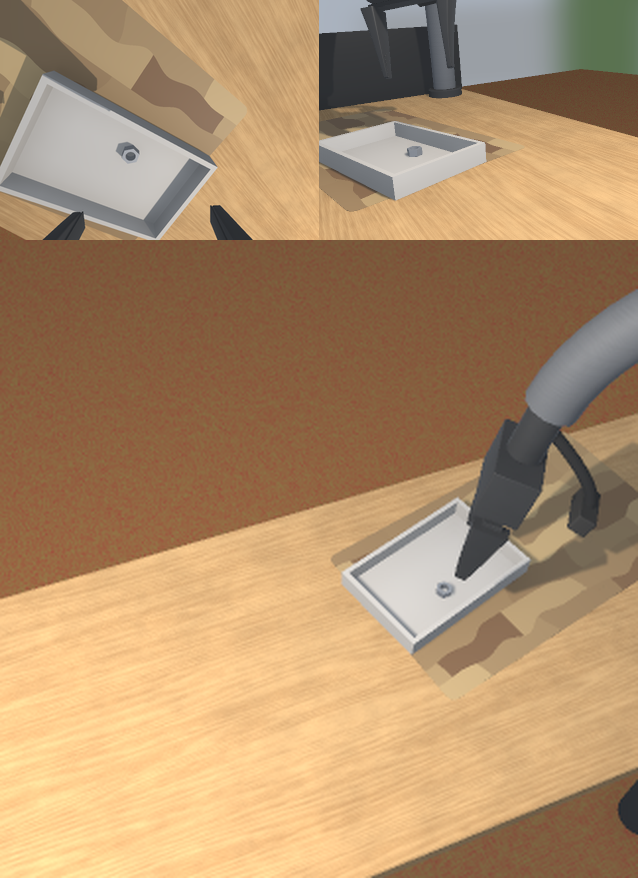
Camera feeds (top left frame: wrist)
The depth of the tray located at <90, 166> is 24 centimetres.
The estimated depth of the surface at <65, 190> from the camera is 25 centimetres.
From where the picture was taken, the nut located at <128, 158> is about 24 centimetres away.
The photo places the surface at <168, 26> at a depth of 20 centimetres.
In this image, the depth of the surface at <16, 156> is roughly 21 centimetres.
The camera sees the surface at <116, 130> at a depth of 23 centimetres.
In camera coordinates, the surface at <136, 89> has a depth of 22 centimetres.
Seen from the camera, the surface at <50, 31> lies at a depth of 19 centimetres.
